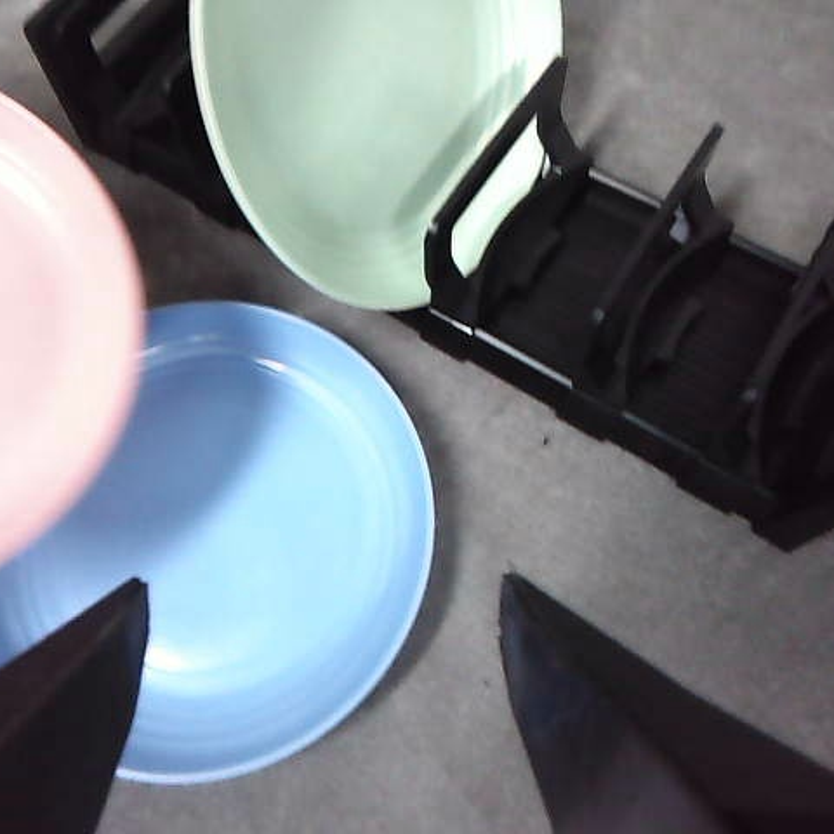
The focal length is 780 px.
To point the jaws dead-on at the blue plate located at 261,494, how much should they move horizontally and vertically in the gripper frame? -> left 2.6 cm and down 8.5 cm
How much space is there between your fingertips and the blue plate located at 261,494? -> 22.2 cm
